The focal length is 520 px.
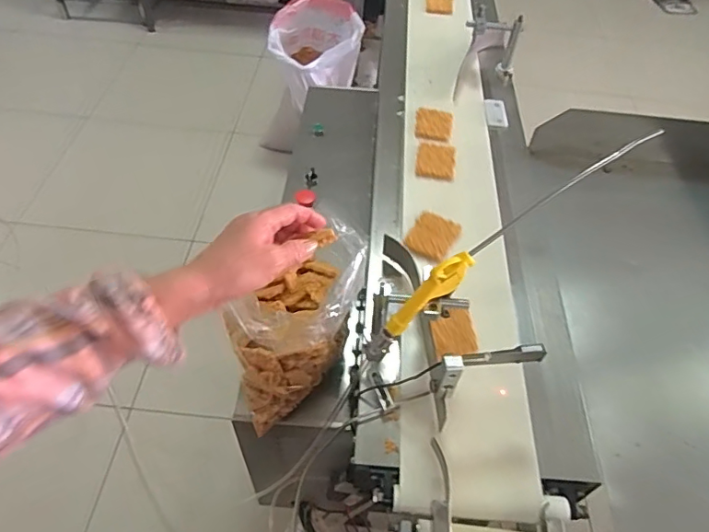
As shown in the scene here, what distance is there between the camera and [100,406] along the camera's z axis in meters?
1.414

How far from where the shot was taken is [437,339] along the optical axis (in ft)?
2.371

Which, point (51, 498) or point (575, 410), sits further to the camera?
point (51, 498)

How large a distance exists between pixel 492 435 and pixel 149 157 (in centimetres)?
198.5

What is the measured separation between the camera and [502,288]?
0.796m

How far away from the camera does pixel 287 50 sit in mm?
1874

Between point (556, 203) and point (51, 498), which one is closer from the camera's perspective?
point (556, 203)

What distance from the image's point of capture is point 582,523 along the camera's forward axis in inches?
23.65

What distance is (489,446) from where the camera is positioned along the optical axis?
2.055ft

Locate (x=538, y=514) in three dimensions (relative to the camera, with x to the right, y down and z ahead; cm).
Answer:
(20.9, 28.2, 59.6)

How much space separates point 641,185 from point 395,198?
503 mm

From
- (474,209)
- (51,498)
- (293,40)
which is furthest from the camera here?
(293,40)

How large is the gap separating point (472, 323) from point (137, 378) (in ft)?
3.505

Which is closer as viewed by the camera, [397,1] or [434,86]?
[434,86]

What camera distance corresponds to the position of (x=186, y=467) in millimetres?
1365

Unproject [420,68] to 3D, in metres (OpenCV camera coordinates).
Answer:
(0.149, -0.446, 1.186)

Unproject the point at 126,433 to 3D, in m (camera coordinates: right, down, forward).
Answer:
(-0.604, 0.446, 1.392)

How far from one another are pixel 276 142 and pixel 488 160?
1365 mm

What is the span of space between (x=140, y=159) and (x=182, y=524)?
1.494m

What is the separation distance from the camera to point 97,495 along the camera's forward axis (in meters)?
1.318

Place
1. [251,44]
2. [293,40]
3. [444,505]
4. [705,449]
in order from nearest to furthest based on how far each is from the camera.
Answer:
[444,505] < [705,449] < [293,40] < [251,44]

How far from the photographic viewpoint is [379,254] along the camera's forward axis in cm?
81.8

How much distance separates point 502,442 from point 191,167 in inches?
73.96
